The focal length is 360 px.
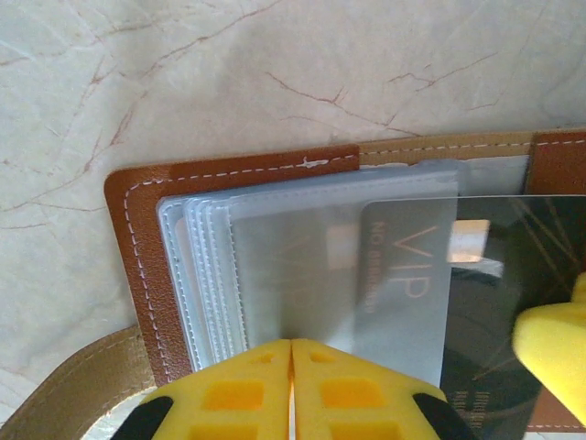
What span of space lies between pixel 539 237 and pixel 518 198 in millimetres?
13

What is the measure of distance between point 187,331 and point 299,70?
2.66 inches

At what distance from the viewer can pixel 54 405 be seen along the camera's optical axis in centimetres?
8.5

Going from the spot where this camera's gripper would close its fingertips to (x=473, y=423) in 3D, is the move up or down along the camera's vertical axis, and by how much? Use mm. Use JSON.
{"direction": "down", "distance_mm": 26}

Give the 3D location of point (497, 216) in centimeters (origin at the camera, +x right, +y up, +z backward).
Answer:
(4.9, 0.1, -8.3)

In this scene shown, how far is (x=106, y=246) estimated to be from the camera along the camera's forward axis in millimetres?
84

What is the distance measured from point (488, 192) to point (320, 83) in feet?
0.171

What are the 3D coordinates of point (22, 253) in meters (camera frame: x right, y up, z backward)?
(-0.061, -0.007, -0.081)

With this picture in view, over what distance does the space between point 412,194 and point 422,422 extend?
0.045 meters

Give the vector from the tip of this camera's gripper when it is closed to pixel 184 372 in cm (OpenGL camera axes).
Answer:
(-2.8, -0.5, -0.3)

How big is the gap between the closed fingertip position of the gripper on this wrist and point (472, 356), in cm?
5.0

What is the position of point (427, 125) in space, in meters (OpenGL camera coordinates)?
(0.034, 0.024, -0.088)

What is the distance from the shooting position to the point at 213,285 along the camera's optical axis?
0.274 ft

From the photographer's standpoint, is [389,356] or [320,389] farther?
[389,356]

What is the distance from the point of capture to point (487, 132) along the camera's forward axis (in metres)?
0.092

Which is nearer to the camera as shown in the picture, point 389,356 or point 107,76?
point 107,76

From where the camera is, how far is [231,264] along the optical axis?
0.081m

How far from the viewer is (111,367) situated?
0.305 feet

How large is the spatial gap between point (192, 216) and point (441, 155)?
0.062 metres

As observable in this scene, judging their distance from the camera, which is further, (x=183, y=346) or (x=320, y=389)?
(x=183, y=346)

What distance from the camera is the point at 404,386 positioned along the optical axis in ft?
0.214

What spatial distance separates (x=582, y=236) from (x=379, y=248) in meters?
0.050

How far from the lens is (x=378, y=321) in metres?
0.090

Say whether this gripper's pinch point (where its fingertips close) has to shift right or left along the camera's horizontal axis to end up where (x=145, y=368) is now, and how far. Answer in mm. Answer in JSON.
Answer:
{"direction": "left", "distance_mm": 39}

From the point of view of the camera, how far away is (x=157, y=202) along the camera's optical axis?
79 mm
